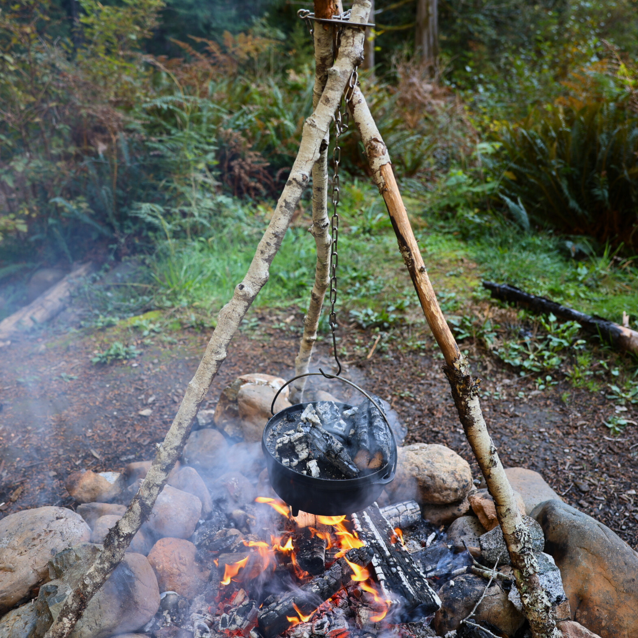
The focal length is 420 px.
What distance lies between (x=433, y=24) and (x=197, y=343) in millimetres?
10798

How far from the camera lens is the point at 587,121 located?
16.3ft

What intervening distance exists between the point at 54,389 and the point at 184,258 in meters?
1.92

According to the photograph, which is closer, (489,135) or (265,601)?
(265,601)

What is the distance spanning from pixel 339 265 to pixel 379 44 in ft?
34.6

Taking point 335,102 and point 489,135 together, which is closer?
point 335,102

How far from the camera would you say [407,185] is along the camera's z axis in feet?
23.0

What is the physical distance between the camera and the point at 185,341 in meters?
3.84

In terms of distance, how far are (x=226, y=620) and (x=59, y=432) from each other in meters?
1.82

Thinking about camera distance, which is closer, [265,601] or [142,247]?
[265,601]

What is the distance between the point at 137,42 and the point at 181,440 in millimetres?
7375

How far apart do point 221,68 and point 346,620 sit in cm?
836

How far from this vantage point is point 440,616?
176 cm

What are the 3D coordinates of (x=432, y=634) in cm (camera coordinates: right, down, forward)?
(46, 128, 171)

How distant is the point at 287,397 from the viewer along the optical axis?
2.78 metres

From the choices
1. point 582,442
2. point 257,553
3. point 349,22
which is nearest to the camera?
point 349,22

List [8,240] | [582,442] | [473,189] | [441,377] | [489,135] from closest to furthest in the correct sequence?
[582,442], [441,377], [8,240], [473,189], [489,135]

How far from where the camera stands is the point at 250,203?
19.2 ft

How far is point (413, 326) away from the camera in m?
4.02

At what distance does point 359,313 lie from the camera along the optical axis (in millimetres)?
4246

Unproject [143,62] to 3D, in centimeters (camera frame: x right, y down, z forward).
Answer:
(-268, -391, 643)

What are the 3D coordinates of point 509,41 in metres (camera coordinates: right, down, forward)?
(5.18, -7.55, 11.52)

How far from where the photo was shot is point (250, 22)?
10.2 m
